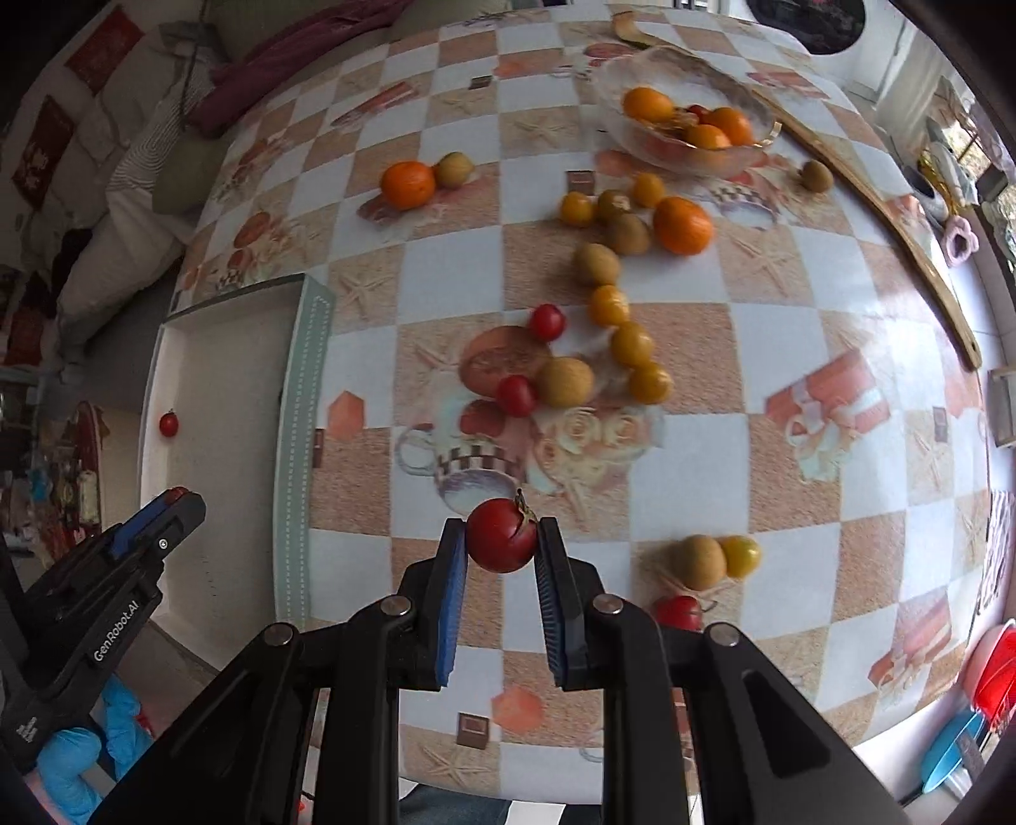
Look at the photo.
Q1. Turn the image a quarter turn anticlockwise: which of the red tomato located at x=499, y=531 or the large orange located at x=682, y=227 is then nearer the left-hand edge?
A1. the large orange

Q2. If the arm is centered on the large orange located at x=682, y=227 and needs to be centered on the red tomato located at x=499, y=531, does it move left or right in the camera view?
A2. left

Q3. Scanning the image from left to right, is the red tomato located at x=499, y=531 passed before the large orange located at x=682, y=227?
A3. yes

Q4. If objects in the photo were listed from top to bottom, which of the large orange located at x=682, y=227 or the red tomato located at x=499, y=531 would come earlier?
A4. the large orange

